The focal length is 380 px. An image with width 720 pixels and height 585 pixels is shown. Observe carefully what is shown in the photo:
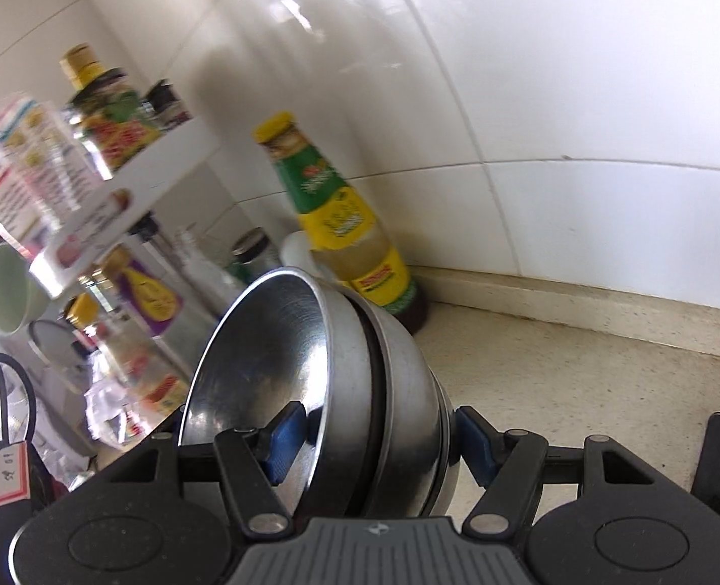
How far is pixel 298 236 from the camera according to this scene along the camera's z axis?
513 mm

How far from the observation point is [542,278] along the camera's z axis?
0.324 metres

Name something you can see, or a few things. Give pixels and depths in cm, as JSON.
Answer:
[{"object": "green label", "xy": [314, 178], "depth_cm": 31.5}, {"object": "white tiled wall", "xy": [577, 101], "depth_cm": 18.8}, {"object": "tabletop", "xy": [602, 358], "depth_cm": 28.0}]

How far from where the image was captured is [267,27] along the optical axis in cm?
27.8

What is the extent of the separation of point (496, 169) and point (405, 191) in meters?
0.103

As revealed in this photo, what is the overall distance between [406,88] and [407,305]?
8.74 inches

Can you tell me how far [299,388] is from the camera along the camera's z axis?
166mm

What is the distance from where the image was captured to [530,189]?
26.6 cm

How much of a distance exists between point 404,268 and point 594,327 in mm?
201

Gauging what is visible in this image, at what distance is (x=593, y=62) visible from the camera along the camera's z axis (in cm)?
16.1

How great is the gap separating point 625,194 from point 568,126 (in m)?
0.063

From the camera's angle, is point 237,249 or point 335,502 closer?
point 335,502

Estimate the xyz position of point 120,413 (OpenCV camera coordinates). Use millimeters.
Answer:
(-310, 147, 395)

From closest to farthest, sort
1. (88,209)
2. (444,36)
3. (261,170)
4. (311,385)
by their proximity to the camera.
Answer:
(311,385), (444,36), (88,209), (261,170)

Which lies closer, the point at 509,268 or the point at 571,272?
the point at 571,272

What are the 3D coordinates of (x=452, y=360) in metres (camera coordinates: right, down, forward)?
(0.093, 0.068, 0.369)

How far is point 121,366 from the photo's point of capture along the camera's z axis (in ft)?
1.026

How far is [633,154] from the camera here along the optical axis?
185 mm
